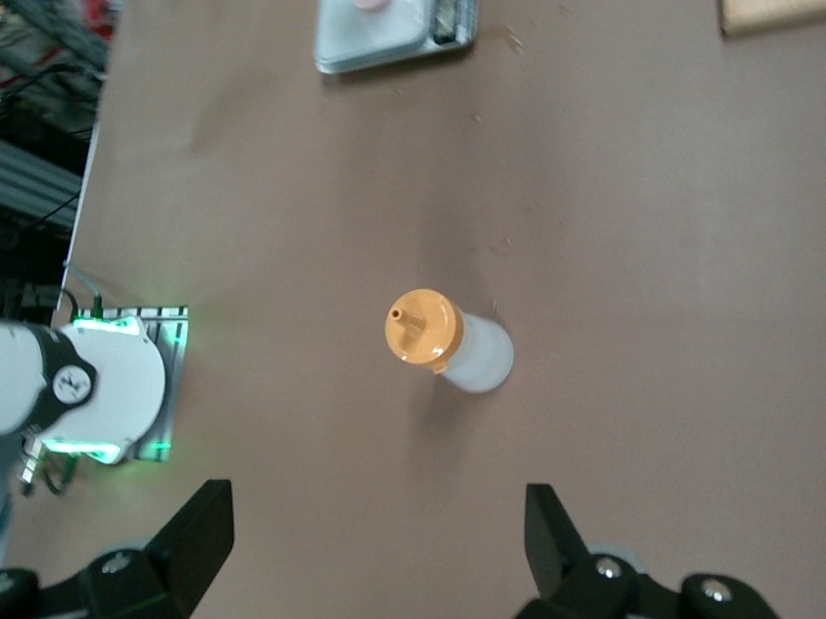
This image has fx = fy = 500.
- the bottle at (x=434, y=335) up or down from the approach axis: up
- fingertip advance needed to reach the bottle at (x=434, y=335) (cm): 18
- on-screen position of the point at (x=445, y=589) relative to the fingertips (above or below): below
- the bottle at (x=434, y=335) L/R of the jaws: right
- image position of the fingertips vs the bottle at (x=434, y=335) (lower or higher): lower
